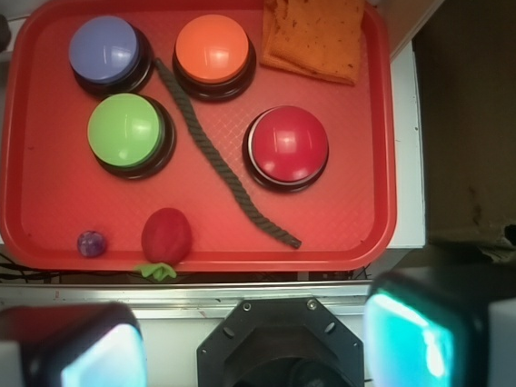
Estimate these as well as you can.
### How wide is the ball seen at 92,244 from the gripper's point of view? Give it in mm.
Around 25 millimeters.

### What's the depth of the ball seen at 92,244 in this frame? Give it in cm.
Around 28.1 centimeters.

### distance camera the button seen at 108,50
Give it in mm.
Around 286 millimeters.

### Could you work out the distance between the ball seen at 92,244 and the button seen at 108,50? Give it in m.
Around 0.192 meters.

